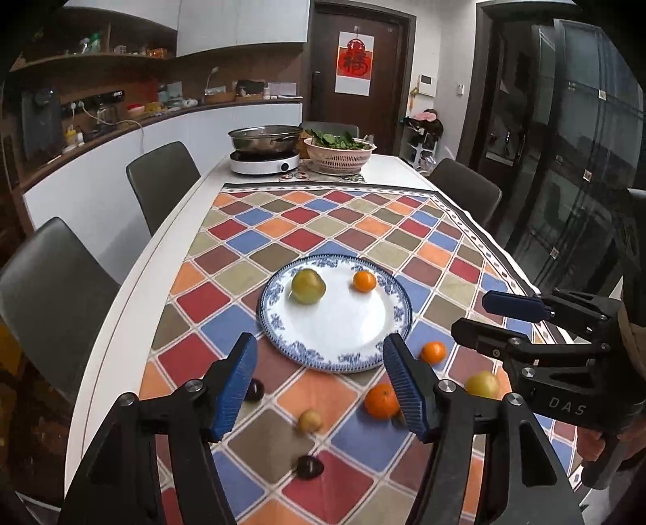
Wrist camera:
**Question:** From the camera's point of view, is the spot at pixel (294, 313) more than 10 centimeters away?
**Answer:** yes

